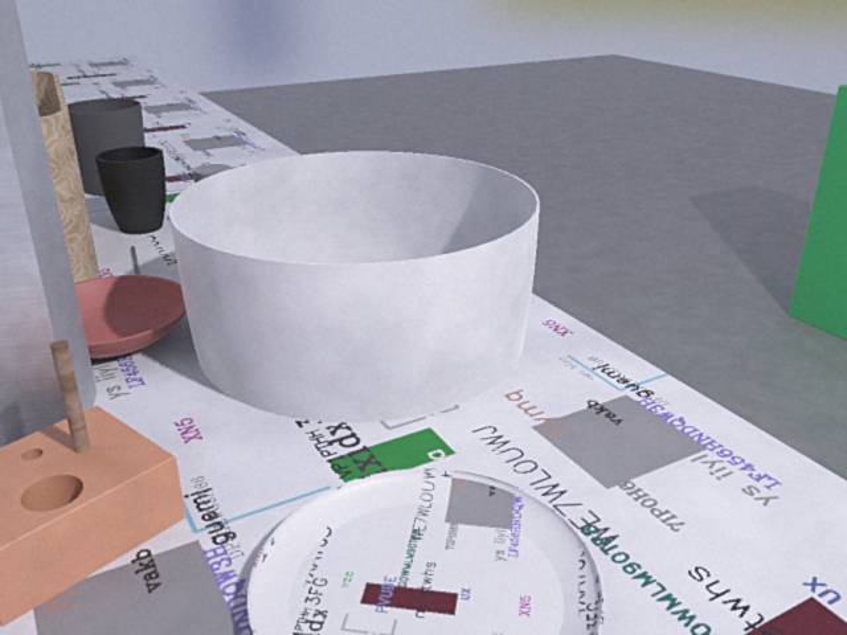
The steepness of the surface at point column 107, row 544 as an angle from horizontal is 90 deg.
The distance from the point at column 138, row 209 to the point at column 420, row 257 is 0.27 m.
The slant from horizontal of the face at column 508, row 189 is 90 deg.
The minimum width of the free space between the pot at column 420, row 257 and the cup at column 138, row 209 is 0.17 m.
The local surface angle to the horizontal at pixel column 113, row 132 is 87 deg.
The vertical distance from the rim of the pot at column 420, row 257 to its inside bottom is 0.10 m.
